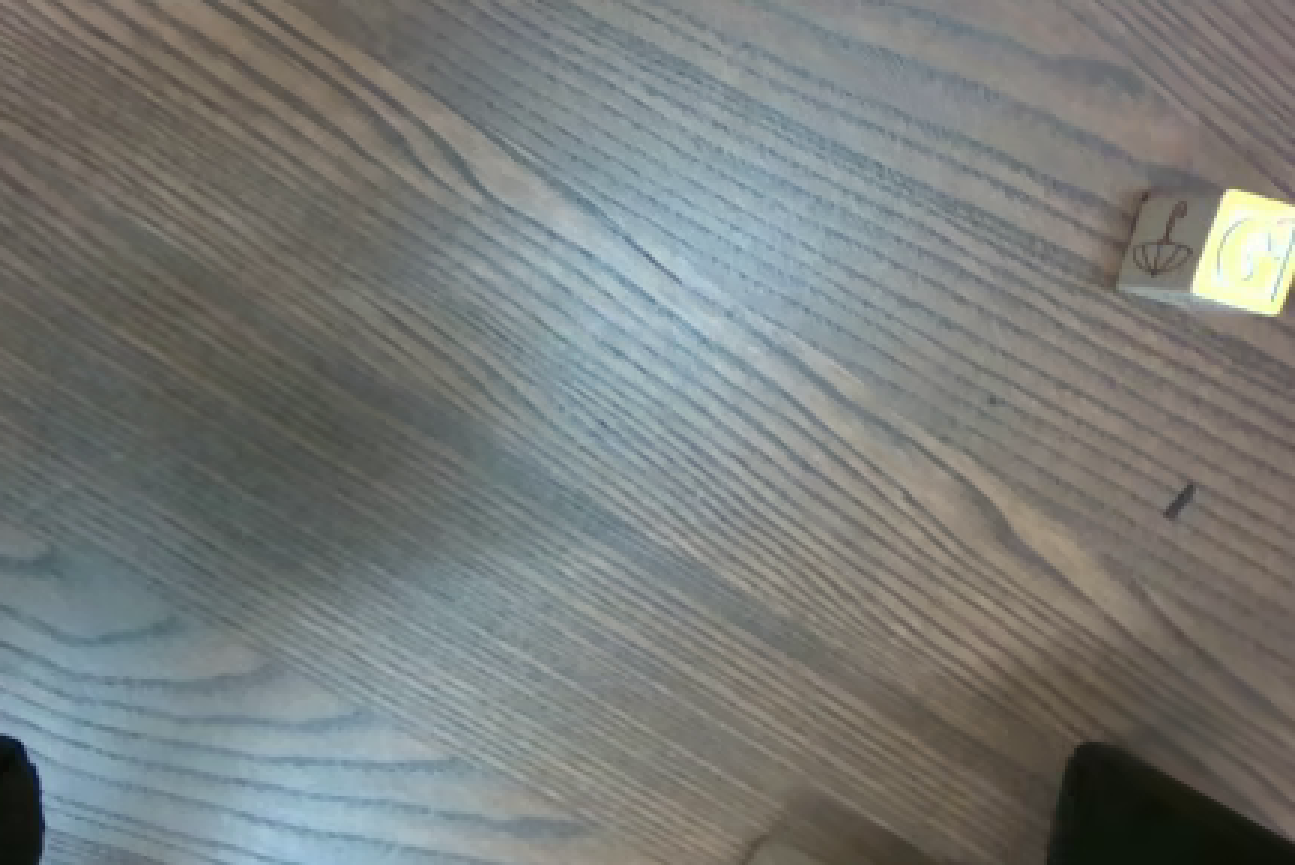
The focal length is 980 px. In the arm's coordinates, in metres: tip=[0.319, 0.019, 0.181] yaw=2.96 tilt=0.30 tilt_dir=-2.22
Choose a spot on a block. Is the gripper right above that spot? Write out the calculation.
Block: at (1209, 258)
Spot straight below the gripper: (440, 445)
Error right in the image ≈ 0.212 m
Error up in the image ≈ 0.056 m
Image right, in the arm's axes = (cos(yaw), sin(yaw)) = (cos(2.96), sin(2.96)) = (-0.984, 0.181)
Image up, in the arm's axes = (-sin(yaw), cos(yaw)) = (-0.181, -0.984)
Move = error right × image right + error up × image up = 0.212 × (-0.984, 0.181) + 0.056 × (-0.181, -0.984) = (-0.219, -0.017) m
New position = tip + move = (0.319, 0.019) + (-0.219, -0.017) = (0.100, 0.002) m
Distance to move = √((-0.219)² + (-0.017)²) = 0.220 m
Lined up (within 0.02 m)? 0.220 ≥ 0.02, so no
